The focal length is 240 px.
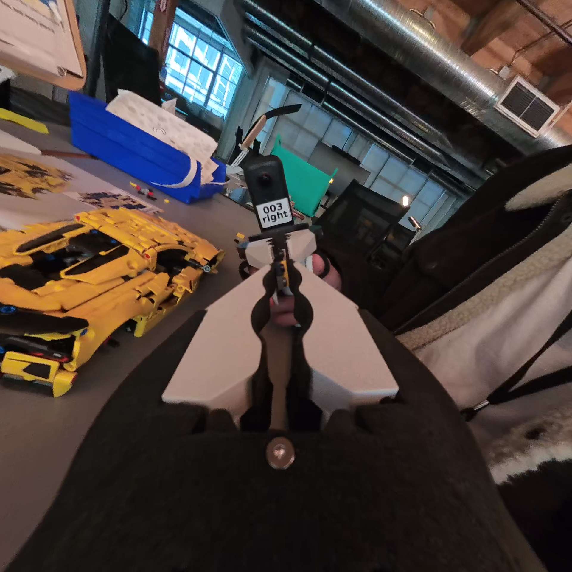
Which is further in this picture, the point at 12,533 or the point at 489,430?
the point at 489,430

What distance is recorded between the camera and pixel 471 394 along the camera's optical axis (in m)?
0.26

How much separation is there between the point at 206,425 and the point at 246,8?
669.9 cm

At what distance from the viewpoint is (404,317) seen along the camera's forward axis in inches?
13.96

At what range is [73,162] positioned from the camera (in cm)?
45.0

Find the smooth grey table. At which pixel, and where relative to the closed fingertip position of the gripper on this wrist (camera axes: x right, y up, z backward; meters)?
(46, 433), offset (-0.132, -0.096, 0.020)

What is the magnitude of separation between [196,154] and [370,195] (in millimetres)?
1081

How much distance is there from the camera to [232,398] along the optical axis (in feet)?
0.21

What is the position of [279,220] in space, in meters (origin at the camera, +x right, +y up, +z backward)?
(-0.008, 0.083, -0.301)

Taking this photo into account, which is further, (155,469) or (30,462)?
(30,462)

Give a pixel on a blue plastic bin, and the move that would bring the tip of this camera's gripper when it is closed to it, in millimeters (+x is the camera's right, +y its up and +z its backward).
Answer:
[130, 151], offset (-334, 273, -362)

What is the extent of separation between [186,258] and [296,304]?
0.19 meters

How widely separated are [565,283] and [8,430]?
443mm

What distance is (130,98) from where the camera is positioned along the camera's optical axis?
57.8cm

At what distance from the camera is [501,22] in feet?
8.04

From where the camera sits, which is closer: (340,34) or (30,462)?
(30,462)

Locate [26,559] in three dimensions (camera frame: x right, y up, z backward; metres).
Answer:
(-0.043, -0.045, -0.040)

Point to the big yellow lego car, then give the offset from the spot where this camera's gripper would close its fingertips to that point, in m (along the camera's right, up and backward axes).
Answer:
(93, 284), offset (-0.134, -0.014, -0.014)

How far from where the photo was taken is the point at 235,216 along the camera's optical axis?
2.222 ft

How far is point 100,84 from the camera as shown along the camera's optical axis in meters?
2.60
